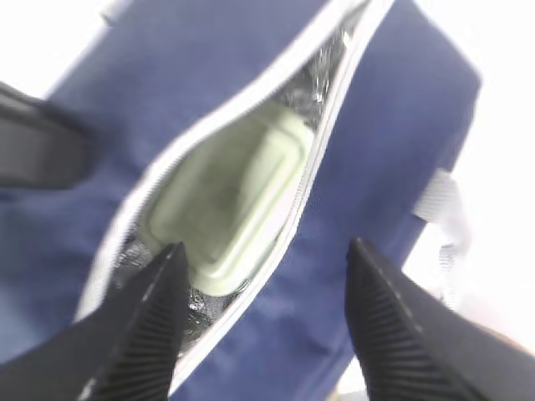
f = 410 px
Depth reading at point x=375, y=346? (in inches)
3.8 inches.
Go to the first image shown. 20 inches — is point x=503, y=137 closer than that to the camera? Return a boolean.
true
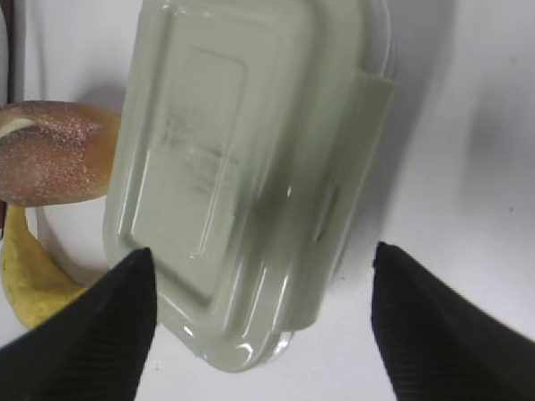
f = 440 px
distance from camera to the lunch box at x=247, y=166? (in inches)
That's 5.7 inches.
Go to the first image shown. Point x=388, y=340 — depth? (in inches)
Estimated at 3.4 inches.
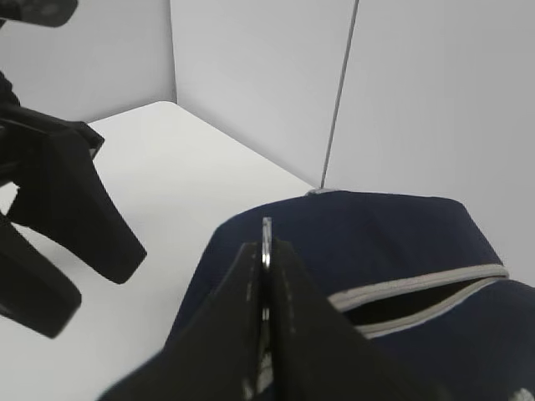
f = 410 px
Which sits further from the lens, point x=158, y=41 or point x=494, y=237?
My answer is point x=158, y=41.
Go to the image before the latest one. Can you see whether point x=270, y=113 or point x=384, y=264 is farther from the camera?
Point x=270, y=113 sits farther back.
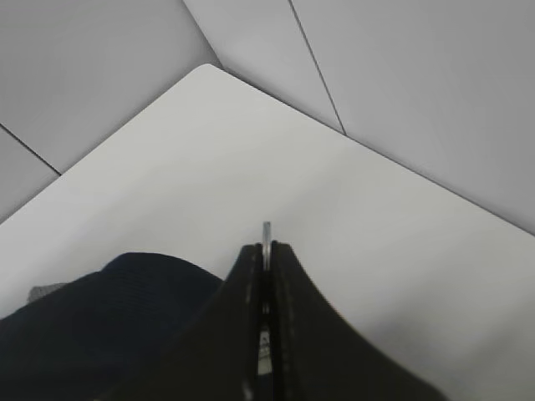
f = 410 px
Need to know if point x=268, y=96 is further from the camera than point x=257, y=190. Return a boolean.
true
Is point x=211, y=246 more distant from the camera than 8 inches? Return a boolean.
true
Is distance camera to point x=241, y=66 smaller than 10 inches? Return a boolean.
false
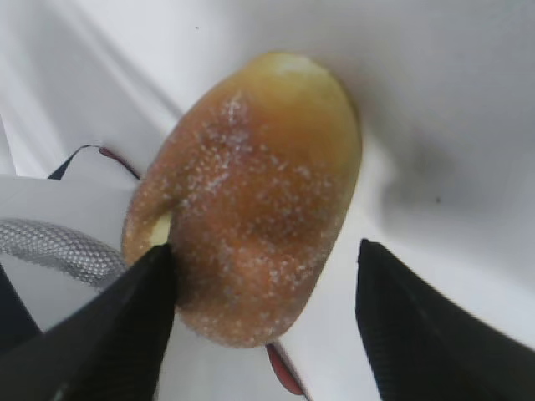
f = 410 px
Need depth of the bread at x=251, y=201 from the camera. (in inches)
Its depth is about 4.0 inches.
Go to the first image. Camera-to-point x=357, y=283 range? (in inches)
Estimated at 4.2 inches.
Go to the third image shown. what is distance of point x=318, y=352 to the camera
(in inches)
2.7 inches or so.
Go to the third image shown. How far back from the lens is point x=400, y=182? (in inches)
Approximately 20.3 inches.
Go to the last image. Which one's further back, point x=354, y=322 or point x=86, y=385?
Point x=354, y=322 lies farther out.
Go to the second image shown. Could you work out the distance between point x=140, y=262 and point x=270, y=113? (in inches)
Best guess: 2.4 inches.
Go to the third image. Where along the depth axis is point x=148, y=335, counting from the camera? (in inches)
I'd say 16.3 inches.
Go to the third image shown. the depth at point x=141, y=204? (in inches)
Depth: 22.8 inches.
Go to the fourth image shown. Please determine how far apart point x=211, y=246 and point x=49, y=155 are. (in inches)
Roughly 16.9 inches.
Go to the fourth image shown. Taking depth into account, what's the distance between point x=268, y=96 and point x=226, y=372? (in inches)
Around 22.1 inches, point to point.
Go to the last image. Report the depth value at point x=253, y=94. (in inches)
Depth: 4.0 inches.
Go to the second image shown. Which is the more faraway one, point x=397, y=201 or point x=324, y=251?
Point x=397, y=201 is farther.
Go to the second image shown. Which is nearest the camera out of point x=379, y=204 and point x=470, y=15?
Point x=470, y=15 is closest.
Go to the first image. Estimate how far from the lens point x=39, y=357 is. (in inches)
It's 2.6 inches away.
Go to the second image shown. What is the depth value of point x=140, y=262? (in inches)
Approximately 4.2 inches.
